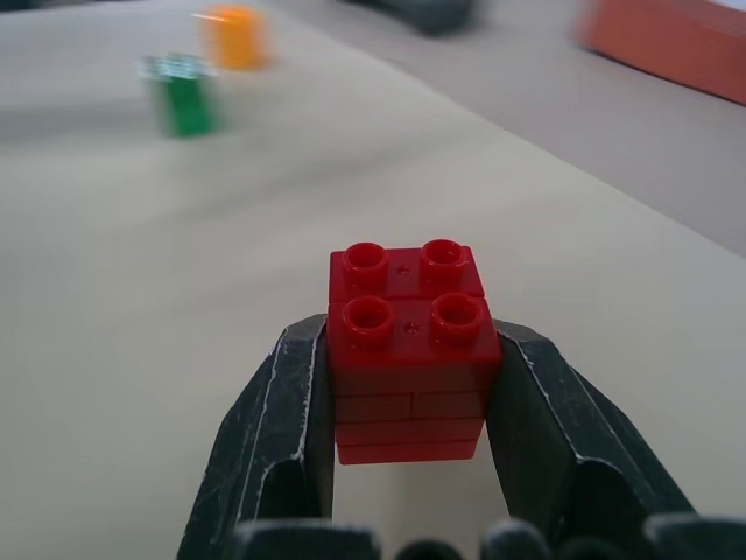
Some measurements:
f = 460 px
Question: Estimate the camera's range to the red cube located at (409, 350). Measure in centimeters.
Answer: Roughly 7.9 cm from the viewpoint.

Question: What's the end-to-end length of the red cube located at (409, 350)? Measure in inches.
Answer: 1.8 in, roughly.

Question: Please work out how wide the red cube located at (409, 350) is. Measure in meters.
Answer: I'd say 0.029 m.

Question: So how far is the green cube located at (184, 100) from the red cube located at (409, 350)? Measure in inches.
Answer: ~10.1 in

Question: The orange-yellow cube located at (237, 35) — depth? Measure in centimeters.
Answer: Approximately 35.1 cm.

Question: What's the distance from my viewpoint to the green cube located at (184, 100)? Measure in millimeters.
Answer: It's roughly 272 mm from the lens.

